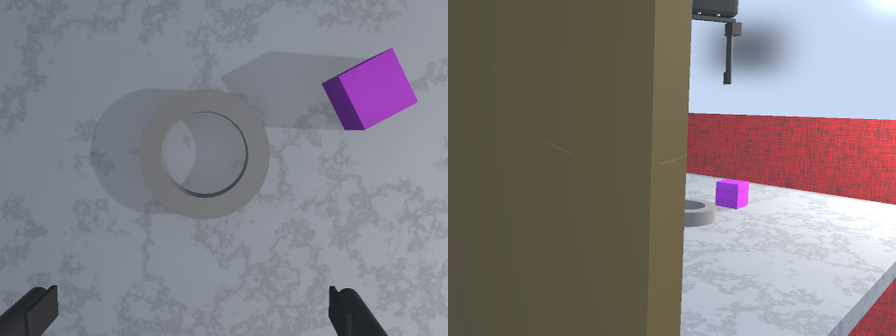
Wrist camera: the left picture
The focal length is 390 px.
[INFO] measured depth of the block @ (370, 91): 12.5 inches
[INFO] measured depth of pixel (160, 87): 14.2 inches
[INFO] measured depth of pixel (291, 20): 14.1 inches
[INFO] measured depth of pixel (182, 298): 14.9 inches
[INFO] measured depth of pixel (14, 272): 14.7 inches
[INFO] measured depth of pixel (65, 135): 14.3 inches
